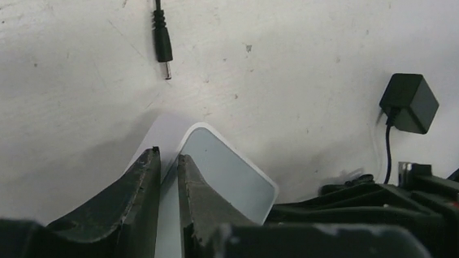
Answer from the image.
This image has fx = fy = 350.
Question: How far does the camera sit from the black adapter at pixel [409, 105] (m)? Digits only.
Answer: 0.293

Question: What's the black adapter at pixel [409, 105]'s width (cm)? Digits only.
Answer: 4.8

